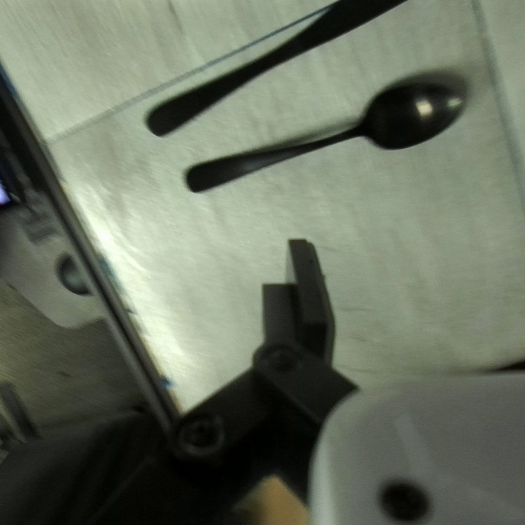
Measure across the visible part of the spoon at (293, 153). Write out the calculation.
Real size ≈ 20.0 cm
Edge pixels: (189, 188), (462, 97)
Size in pixels = sqrt((462 - 189)^2 + (188 - 97)^2) = 288 px
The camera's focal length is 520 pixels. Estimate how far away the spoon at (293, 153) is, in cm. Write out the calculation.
Depth = focal length * real size / size in pixels = 520 * 20.0 / 288 = 36.1 cm
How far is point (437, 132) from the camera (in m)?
0.36
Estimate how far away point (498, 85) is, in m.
0.35
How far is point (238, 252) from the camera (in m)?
0.41
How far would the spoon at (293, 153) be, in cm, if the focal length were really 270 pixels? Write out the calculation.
Depth = focal length * real size / size in pixels = 270 * 20.0 / 288 = 18.8 cm
